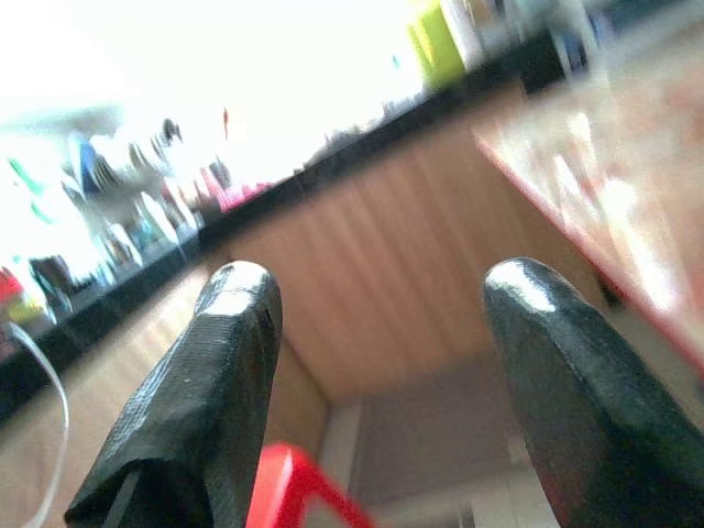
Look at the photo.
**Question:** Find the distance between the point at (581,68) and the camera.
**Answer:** 0.964 meters

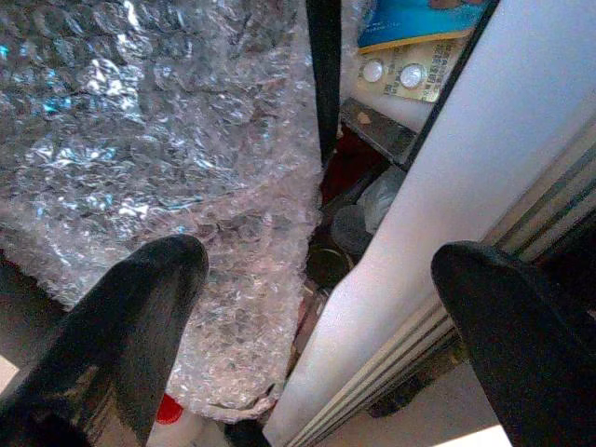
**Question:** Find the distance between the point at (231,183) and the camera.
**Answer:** 0.116 meters

